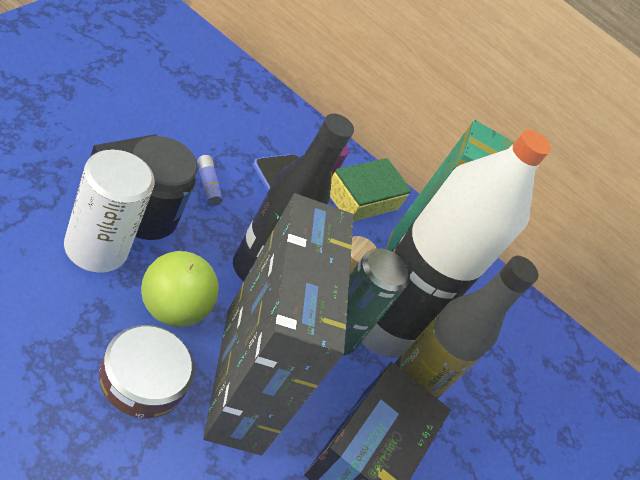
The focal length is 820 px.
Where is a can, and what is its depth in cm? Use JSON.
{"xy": [146, 371], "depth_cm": 76.0}
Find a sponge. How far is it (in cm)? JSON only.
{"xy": [368, 189], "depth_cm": 103.3}
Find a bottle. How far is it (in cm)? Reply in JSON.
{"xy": [459, 238], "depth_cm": 78.4}
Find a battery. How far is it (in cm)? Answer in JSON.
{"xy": [209, 180], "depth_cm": 96.6}
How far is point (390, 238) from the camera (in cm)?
104.1
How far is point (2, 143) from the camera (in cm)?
90.2
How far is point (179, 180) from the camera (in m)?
0.84
